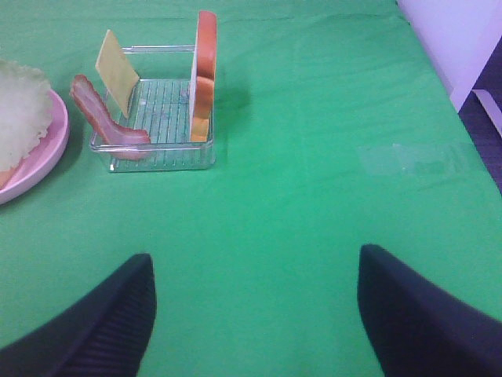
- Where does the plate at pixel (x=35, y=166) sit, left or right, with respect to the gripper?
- left
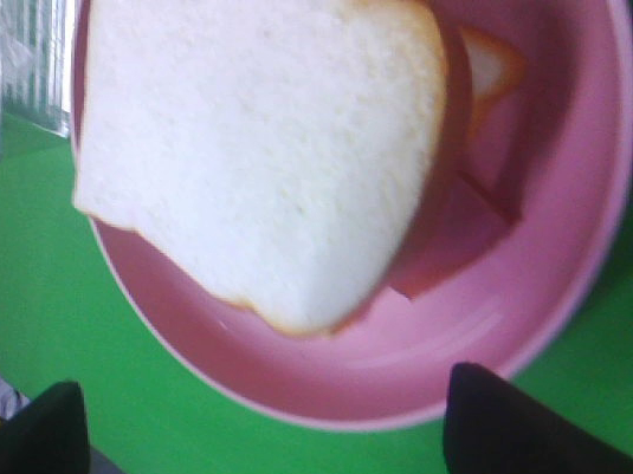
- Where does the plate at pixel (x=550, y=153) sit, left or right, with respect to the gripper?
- right
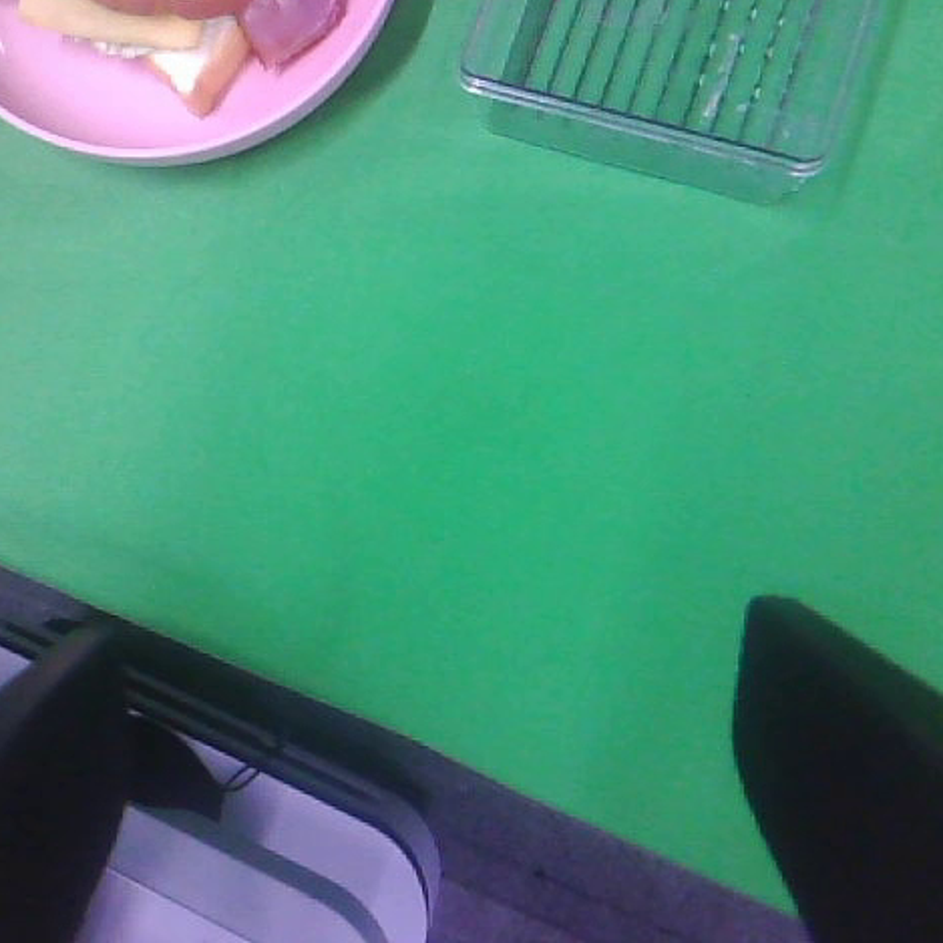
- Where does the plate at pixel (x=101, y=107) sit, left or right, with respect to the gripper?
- left
